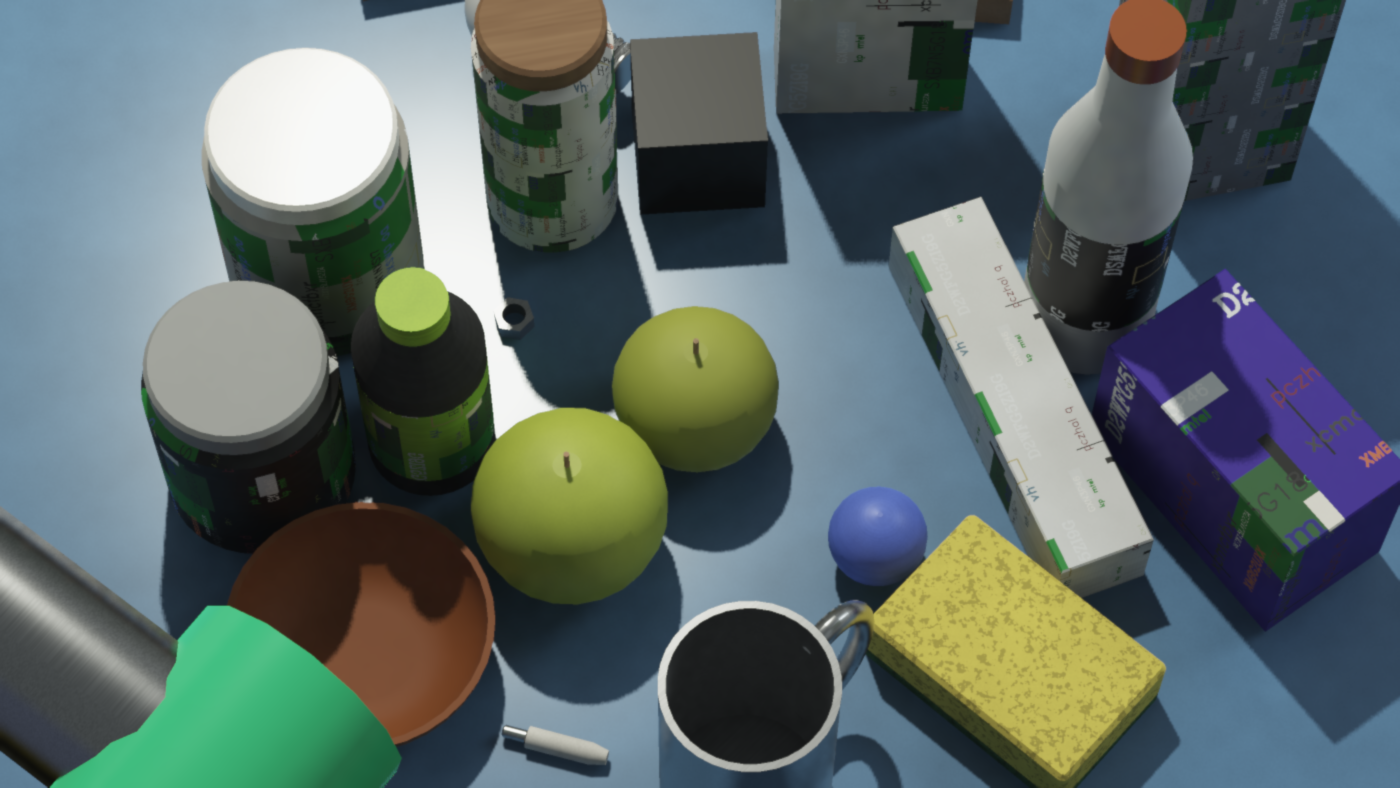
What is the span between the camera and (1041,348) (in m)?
1.48

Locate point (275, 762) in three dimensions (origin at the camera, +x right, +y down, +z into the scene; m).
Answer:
(-0.131, 0.114, 1.043)

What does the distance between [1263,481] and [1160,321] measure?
85 mm

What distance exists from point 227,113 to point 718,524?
0.908 feet

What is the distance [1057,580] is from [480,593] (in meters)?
0.24

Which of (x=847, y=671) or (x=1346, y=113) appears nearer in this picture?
(x=847, y=671)

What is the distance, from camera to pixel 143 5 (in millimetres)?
1601

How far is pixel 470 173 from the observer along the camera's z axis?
1559mm

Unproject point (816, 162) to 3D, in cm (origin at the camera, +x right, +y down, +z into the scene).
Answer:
(5.4, -10.7, 156.2)

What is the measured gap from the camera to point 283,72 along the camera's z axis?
143.1 centimetres

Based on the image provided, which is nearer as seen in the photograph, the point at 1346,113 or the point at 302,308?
the point at 302,308

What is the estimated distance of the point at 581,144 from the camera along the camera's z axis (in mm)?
1459

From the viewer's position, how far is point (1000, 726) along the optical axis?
139.7cm

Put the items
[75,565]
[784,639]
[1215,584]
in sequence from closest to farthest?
[75,565] < [784,639] < [1215,584]

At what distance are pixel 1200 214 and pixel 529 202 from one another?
31.0 cm

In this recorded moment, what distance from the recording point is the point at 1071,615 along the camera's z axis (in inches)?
55.92

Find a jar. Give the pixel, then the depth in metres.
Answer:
[312, 183], 1.405 metres

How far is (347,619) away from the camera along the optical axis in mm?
1449
